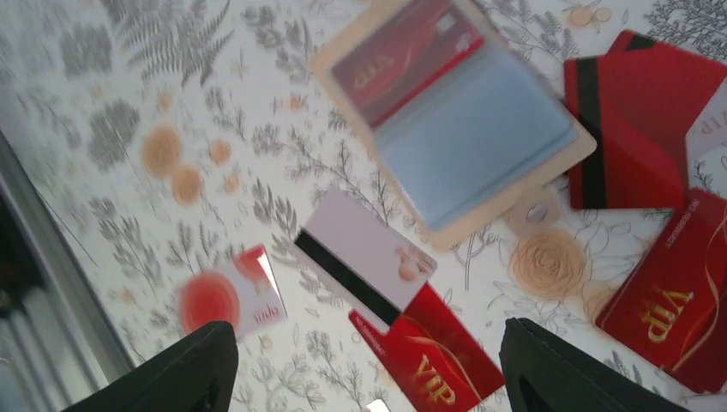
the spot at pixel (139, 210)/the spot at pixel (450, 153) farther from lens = spot at pixel (139, 210)
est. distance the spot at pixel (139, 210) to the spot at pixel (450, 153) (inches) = 9.8
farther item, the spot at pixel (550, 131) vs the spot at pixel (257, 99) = spot at pixel (257, 99)
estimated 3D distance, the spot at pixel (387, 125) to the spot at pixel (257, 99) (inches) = 4.2
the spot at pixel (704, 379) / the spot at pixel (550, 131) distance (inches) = 5.5
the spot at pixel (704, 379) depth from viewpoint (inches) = 6.9
